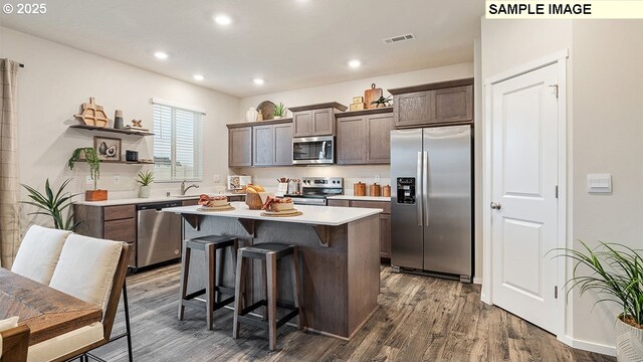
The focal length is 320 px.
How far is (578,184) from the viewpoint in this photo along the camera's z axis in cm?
227

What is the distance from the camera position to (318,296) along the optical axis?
2510mm

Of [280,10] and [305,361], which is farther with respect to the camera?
[280,10]

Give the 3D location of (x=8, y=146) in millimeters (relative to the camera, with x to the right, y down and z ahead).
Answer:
(-3218, -356, 3326)

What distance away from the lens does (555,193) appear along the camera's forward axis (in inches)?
95.4

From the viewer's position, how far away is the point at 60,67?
152 inches

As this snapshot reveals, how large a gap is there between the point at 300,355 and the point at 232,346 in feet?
1.66

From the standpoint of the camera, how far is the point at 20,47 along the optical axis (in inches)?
139

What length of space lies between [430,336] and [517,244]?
3.61 feet

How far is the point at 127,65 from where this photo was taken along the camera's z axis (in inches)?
178

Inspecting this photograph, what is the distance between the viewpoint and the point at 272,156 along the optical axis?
5742mm

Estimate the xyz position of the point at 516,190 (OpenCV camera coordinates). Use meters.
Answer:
(1.66, 0.08, 2.75)

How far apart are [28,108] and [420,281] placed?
192 inches

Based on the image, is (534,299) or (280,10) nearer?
(534,299)

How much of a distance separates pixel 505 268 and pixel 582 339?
0.74 meters

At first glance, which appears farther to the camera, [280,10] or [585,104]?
[280,10]

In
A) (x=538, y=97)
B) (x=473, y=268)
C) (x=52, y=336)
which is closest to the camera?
(x=52, y=336)

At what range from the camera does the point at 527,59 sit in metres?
2.63

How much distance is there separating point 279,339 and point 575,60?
2919mm

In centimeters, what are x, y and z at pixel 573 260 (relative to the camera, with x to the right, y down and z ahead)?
(179, 57, 230)

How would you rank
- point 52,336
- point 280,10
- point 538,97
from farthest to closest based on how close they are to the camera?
point 280,10, point 538,97, point 52,336

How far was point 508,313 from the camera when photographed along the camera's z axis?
284 centimetres

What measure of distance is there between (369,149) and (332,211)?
89.0 inches
